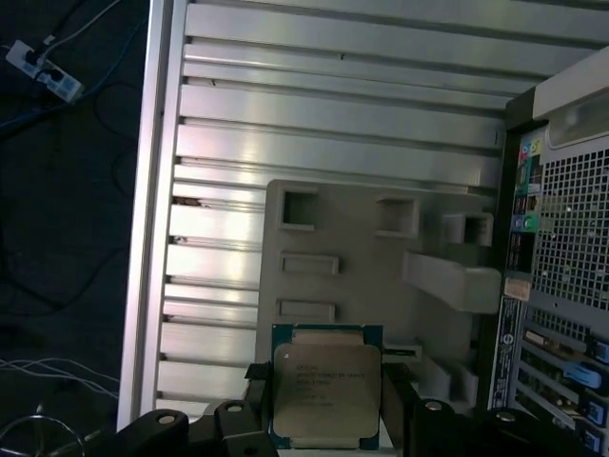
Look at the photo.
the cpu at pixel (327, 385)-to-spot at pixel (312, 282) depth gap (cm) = 23
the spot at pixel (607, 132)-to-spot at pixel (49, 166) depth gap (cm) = 90
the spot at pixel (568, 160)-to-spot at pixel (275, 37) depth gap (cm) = 7
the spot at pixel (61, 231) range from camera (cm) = 117
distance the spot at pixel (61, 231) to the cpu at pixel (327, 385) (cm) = 129
